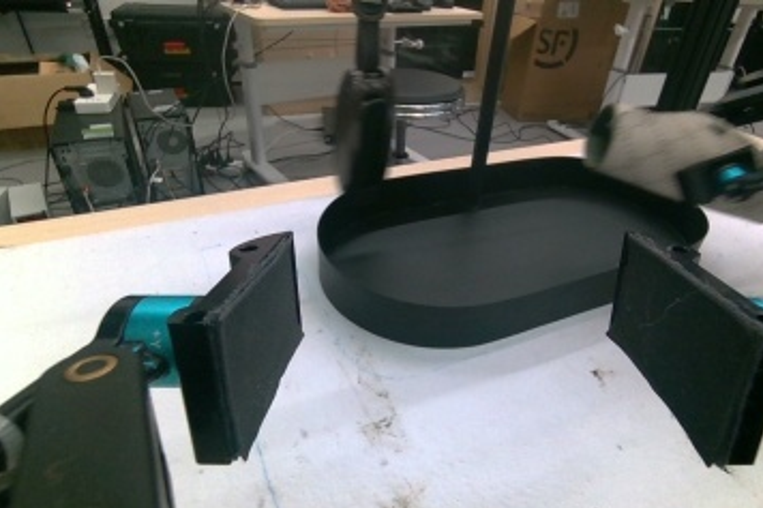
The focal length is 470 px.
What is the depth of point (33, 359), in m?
0.23
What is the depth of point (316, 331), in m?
0.26
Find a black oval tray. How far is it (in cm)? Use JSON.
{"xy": [449, 273], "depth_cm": 31.9}
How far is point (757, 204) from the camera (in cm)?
26.7
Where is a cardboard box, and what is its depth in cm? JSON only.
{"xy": [9, 86], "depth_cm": 168.4}
